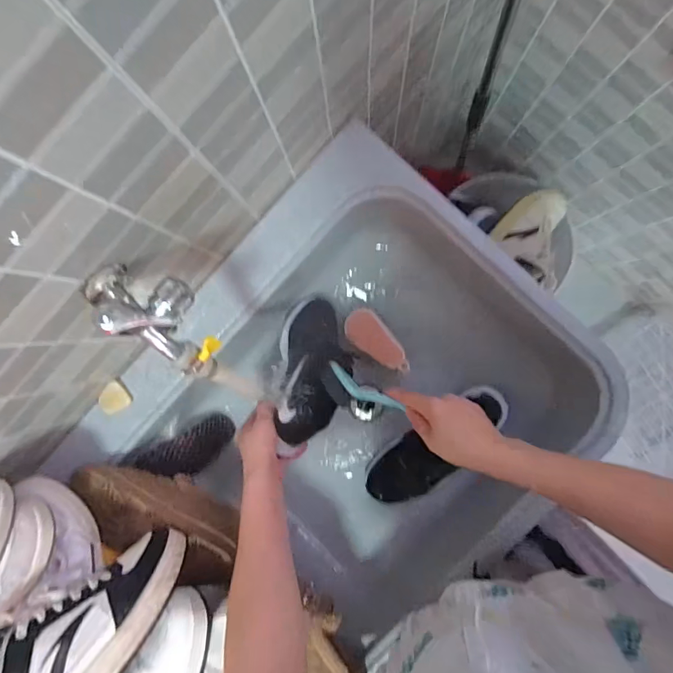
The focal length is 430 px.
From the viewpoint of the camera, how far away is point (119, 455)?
2.009ft

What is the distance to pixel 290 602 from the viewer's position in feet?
1.482

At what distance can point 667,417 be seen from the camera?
119.3cm

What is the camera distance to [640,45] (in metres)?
0.650

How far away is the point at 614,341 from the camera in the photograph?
1.253 meters

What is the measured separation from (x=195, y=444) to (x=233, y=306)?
0.254 metres

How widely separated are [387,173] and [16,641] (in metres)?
0.659

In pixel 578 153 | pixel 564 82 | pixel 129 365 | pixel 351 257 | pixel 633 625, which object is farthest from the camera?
pixel 578 153

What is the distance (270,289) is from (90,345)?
0.768 ft

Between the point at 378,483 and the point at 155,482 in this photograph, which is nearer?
the point at 155,482

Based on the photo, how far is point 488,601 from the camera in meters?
0.389

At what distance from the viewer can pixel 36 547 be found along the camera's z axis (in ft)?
1.579

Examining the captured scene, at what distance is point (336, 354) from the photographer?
2.155 ft

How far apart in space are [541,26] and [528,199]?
0.290 m

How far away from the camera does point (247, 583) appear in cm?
45.3

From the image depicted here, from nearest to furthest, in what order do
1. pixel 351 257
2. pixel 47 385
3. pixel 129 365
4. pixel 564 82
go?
1. pixel 47 385
2. pixel 129 365
3. pixel 351 257
4. pixel 564 82

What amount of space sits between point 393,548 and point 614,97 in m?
0.864

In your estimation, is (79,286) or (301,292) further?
(301,292)

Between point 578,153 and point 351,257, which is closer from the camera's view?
point 351,257

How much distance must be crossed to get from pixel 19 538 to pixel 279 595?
0.294m

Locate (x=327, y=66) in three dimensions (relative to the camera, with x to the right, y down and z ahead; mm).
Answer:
(-9, -280, 450)

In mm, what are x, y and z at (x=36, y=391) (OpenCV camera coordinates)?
(-320, 59, 464)

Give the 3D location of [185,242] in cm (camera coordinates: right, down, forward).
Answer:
(-16.7, -10.4, 48.2)
